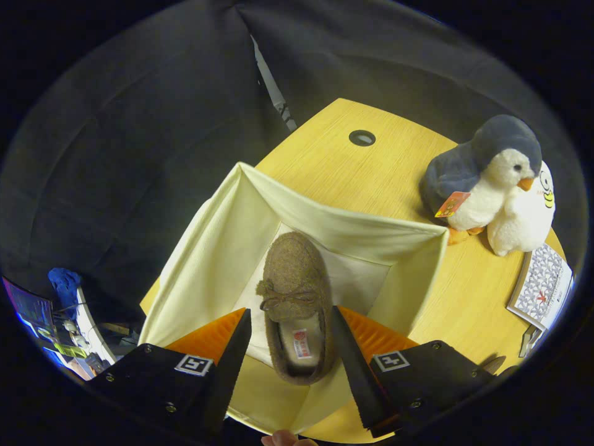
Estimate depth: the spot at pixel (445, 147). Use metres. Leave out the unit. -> 0.343
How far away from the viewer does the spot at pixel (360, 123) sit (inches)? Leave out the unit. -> 16.4
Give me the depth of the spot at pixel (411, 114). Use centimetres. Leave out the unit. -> 38.7
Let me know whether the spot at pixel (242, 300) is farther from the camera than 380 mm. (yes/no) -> No.
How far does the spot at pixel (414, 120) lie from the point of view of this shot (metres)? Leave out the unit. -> 0.394
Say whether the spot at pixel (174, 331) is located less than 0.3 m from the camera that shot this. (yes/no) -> Yes.
